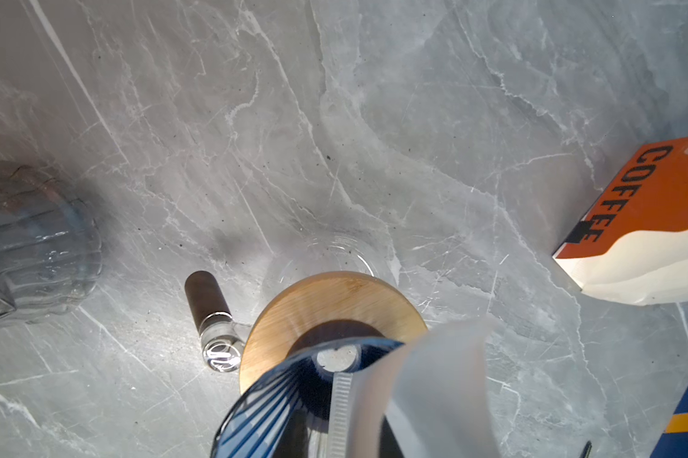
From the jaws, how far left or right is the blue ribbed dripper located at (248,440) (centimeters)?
left by 3.1
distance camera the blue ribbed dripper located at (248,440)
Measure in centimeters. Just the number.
10.4
